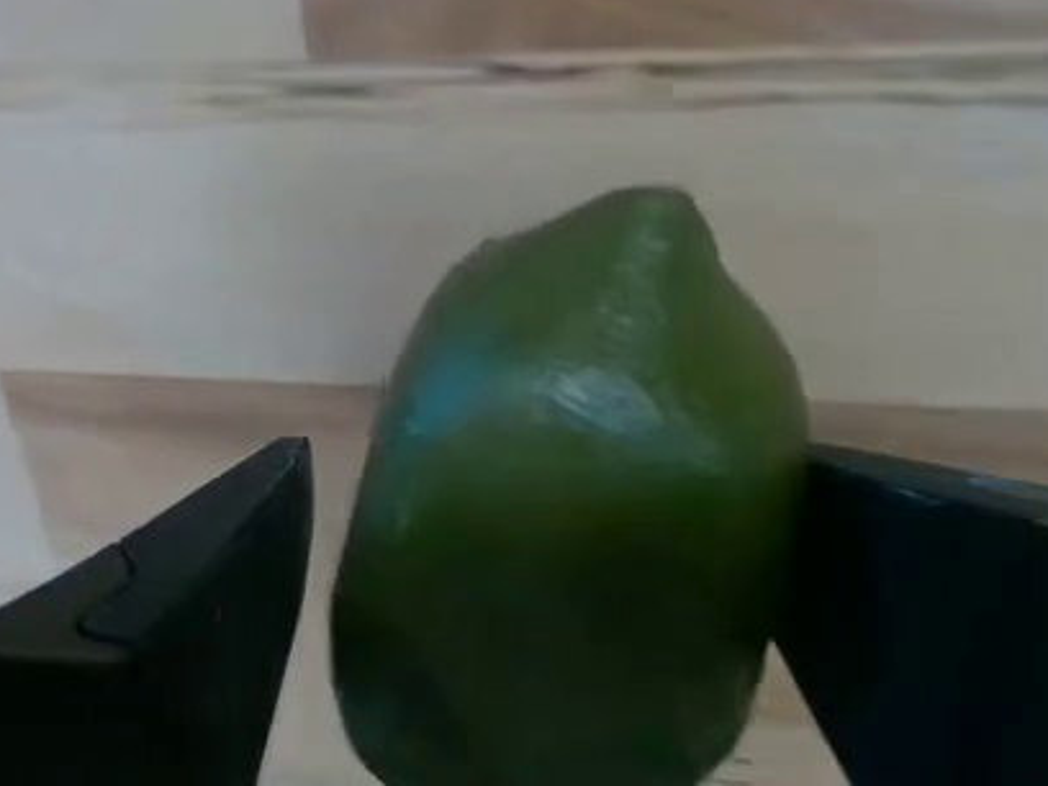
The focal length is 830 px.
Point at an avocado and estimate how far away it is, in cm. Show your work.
Location: (556, 607)
Edge pixels: (369, 455), (790, 537)
Apparent size = √((790 − 369)² + (537 − 455)²) = 429 px
Real size ≈ 4.5 cm
Distance = focal length × real size / apparent size = 830 × 4.5 / 429 = 8.7 cm
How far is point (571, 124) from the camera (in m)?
0.100
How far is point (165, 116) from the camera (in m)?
0.109
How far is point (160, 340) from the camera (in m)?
0.124
